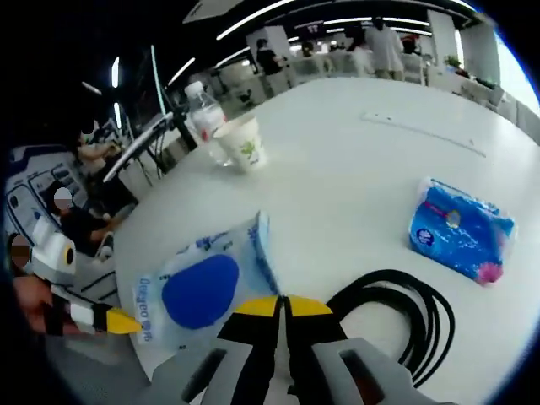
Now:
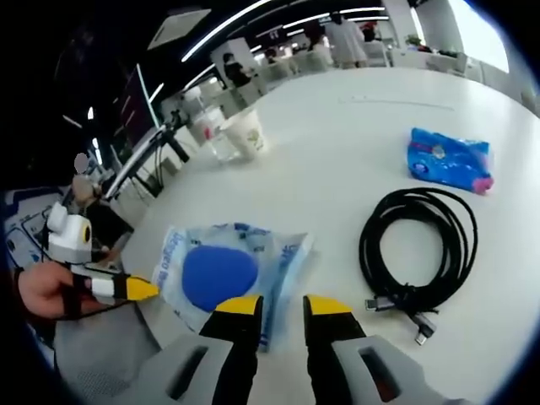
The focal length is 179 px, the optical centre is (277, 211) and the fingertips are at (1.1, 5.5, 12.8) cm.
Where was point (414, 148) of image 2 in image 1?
[426, 210]
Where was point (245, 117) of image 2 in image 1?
[242, 126]
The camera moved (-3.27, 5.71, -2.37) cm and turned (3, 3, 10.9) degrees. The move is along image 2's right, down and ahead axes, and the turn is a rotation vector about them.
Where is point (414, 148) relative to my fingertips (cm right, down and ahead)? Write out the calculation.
Same point in image 1: (426, 210)
Lens distortion: too large to triangulate
Depth ~ 16.6 cm
Right of the camera ~ 17.1 cm
Down from the camera ~ -7.8 cm
From the fingertips = (right, down, depth) - fingertips = (17.1, -7.8, 16.6) - (1.1, 5.5, 12.8) = (16.0, -13.3, 3.8) cm
Between the fingers? no
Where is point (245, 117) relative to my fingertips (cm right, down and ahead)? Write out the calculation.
Same point in image 1: (242, 126)
Lens distortion: too large to triangulate
Depth ~ 25.6 cm
Right of the camera ~ -5.1 cm
Down from the camera ~ -15.0 cm
From the fingertips = (right, down, depth) - fingertips = (-5.1, -15.0, 25.6) - (1.1, 5.5, 12.8) = (-6.2, -20.5, 12.8) cm
Between the fingers? no
